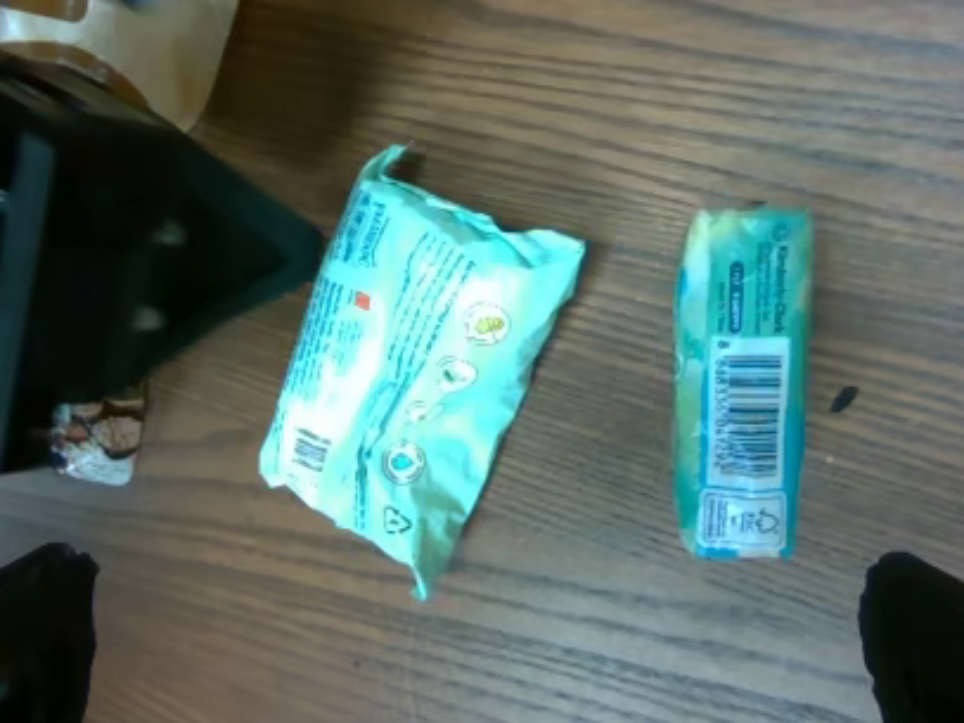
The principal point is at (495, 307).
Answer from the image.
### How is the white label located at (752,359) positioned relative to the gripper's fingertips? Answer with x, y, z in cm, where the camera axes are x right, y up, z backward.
(5.3, 2.4, -6.4)

